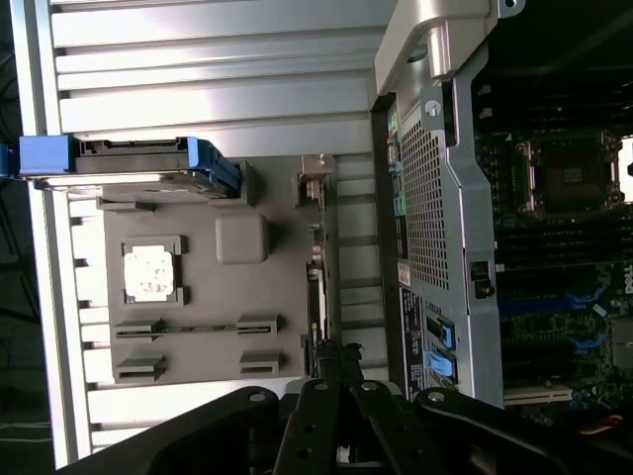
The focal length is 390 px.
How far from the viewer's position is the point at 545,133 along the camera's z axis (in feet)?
1.153

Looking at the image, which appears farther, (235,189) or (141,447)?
(235,189)

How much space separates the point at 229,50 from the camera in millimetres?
365

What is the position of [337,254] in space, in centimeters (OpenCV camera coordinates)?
(2.1, 1.2, 36.7)

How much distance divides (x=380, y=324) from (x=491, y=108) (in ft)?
0.709

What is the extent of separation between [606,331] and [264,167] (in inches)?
13.89

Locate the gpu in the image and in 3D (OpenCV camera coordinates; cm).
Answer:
[319,262], at (0.3, 1.6, 29.8)

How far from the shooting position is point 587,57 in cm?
32.6

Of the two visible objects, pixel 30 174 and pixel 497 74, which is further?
pixel 497 74

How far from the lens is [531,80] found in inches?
13.79

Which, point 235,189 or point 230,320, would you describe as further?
point 230,320

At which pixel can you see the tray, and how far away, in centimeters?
(277,317), 36.5 centimeters

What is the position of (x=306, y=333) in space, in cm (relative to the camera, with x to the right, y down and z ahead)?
(-0.9, 8.6, 36.7)

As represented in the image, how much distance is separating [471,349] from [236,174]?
0.213 metres

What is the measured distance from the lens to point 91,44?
1.195ft

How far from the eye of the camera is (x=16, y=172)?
21.5cm

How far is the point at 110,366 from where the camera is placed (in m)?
0.371

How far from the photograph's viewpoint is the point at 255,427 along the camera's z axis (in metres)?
0.096

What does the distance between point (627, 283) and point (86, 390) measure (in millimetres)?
523
